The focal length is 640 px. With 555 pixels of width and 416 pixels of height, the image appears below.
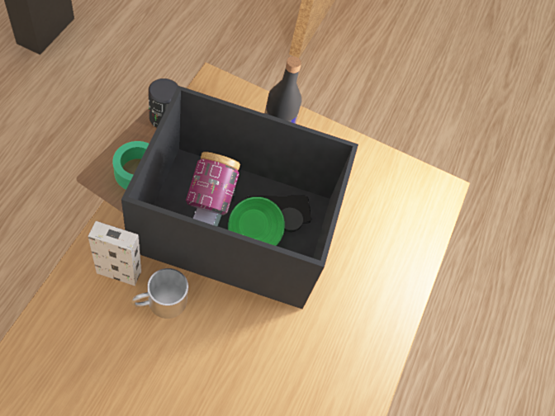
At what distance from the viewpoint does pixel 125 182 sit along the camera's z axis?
141.9 cm

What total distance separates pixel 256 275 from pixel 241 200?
0.245 m

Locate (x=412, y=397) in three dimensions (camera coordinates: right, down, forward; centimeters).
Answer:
(45.8, 64.3, 216.5)

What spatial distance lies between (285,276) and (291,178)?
31.0cm

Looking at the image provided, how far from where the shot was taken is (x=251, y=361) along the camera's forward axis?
1294mm

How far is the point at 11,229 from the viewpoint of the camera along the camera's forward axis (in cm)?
224.4

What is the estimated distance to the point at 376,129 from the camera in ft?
8.931

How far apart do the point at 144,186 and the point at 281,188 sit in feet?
1.156

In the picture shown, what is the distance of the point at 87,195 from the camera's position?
235.8cm

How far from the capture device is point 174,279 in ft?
4.339

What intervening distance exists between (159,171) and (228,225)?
193mm

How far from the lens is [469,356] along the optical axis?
2.271m

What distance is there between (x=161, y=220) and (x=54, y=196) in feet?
4.200

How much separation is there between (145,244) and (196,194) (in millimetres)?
160

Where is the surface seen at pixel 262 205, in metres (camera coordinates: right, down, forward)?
(-0.034, -0.006, 1.414)

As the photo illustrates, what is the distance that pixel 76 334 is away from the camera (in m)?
1.266

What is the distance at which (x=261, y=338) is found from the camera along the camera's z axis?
1321 millimetres

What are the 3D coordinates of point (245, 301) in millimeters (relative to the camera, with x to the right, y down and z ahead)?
(-68, 200, 1356)
